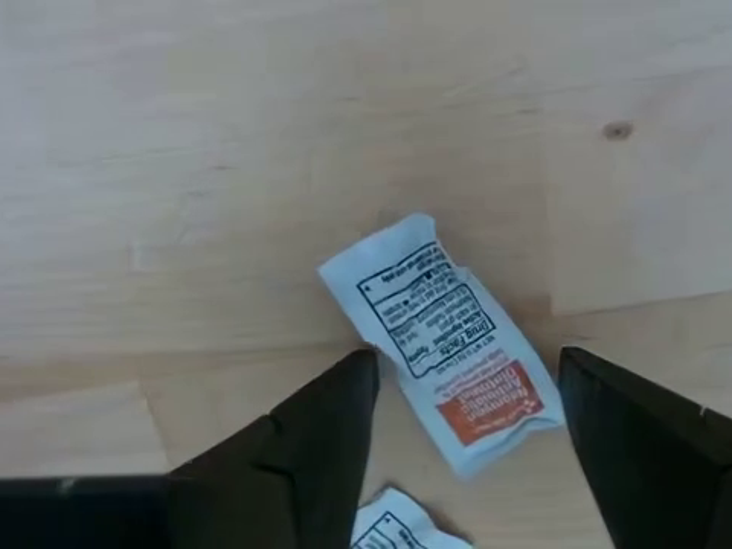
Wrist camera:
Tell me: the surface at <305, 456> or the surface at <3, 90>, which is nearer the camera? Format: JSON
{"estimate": "surface at <305, 456>"}
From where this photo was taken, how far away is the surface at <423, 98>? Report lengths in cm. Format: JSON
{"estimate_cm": 8.9}
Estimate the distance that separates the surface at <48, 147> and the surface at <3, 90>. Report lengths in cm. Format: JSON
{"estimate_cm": 1.1}
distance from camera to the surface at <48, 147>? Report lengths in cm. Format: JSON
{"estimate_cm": 9.5}
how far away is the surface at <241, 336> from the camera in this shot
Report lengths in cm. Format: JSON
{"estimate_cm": 10.5}
